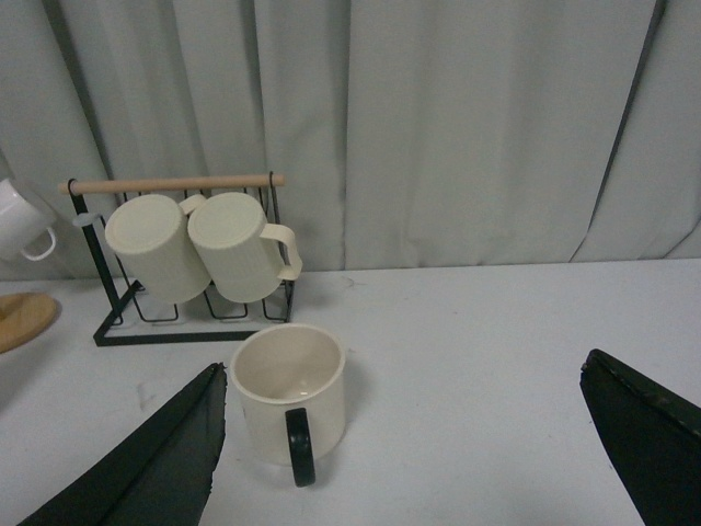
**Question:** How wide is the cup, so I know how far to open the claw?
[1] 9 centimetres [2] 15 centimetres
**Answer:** [1] 9 centimetres

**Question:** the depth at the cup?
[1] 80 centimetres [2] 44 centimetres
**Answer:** [2] 44 centimetres

